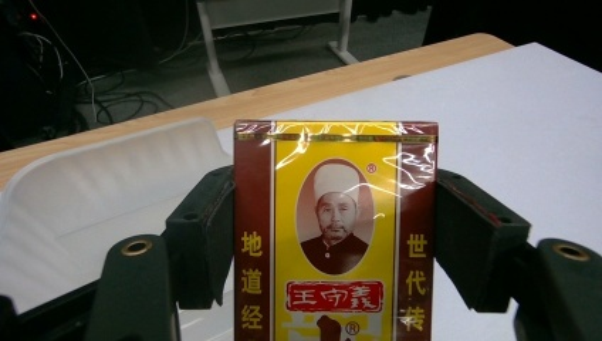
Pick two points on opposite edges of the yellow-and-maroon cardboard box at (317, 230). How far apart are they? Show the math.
Physical span ≈ 5.6 cm
Endpoints: (234, 230), (432, 230)
Span in pixels = 432 - 234 = 198 px
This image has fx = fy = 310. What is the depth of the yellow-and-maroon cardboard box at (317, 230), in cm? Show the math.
Distance from the camera = focal length * physical span / span in pixels = 310 * 5.6 / 198 = 8.8 cm
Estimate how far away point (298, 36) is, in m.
1.819
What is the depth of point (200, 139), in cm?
22.9
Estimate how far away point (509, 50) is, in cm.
48.3
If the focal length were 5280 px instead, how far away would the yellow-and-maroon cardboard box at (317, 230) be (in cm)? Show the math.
Distance from the camera = focal length * physical span / span in pixels = 5280 * 5.6 / 198 = 149.3 cm
